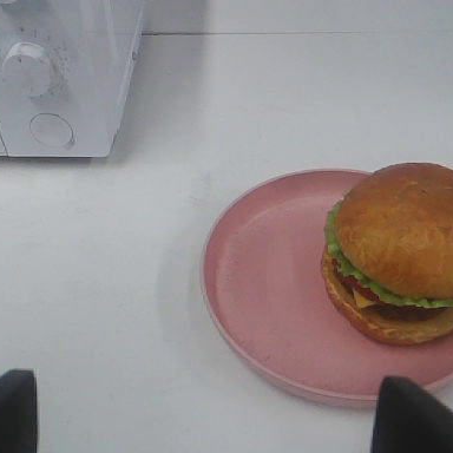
Question: If I wanted my jaws lined up with the burger at [414, 251], how far would I slide sideways?
Answer: right by 122 millimeters

Question: Determine how far the end effector tips are from the pink plate at [268, 284].
Answer: about 315 millimeters

Question: Forward distance along the approach axis, fingertips to the burger at [414, 251]?
Answer: about 216 millimeters

